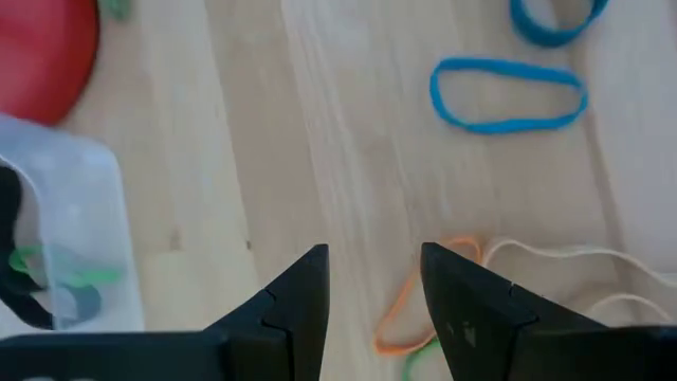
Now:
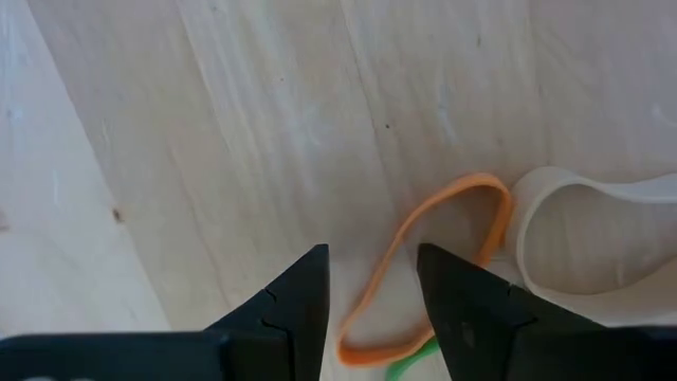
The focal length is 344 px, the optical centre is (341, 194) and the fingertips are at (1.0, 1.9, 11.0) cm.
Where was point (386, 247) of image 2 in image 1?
[409, 274]
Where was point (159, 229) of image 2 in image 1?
[272, 255]
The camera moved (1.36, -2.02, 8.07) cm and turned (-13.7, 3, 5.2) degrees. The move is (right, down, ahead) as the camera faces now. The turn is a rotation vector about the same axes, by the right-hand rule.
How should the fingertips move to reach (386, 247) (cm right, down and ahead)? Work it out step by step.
Same point in image 1: (409, 274)
Lens distortion: small
Without the rotation = (409, 274) rotated by (13.7, -3, -5.2) degrees = (392, 185)
Parallax in y = 185 - 247 = -62 px
Pixels from centre = 185 - 194 = -9 px
Depth = (focal length · move down - pixels from centre · move ahead) / parallax = (344 · (-2.02) - (-9) · 8.07) / (-62) = (-694.88 - (-72.63)) / (-62) = -622.25 / (-62) = 10.0 cm
Right of the camera = (x - centre x) · depth / focal length = (386 - 341) · 10.0 / 344 = 1.3 cm
Down from the camera = (y - centre y) · depth / focal length = (247 - 194) · 10.0 / 344 = 1.5 cm
From the fingertips = (right, down, depth) - fingertips = (1.3, 1.5, 10.0) - (1.0, 1.9, 11.0) = (0.3, -0.4, -1.0) cm
Would the fingertips close on that exact spot? yes
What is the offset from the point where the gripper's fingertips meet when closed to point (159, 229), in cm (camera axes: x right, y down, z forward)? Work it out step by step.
Same point in image 1: (272, 255)
Lens distortion: small
Without the rotation = (272, 255) rotated by (13.7, -3, -5.2) degrees = (256, 179)
Parallax in x = 256 - 159 = 97 px
Pixels from centre = 256 - 341 = -85 px
Depth = (focal length · move right - pixels from centre · move ahead) / parallax = (344 · 1.36 - (-85) · 8.07) / 97 = (467.84 - (-685.95)) / 97 = 1153.79 / 97 = 11.9 cm
Right of the camera = (x - centre x) · depth / focal length = (159 - 341) · 11.9 / 344 = -6.3 cm
Down from the camera = (y - centre y) · depth / focal length = (229 - 194) · 11.9 / 344 = 1.2 cm
From the fingertips = (right, down, depth) - fingertips = (-6.3, 1.2, 11.9) - (1.0, 1.9, 11.0) = (-7.3, -0.7, 0.9) cm
Would the fingertips close on that exact spot? no
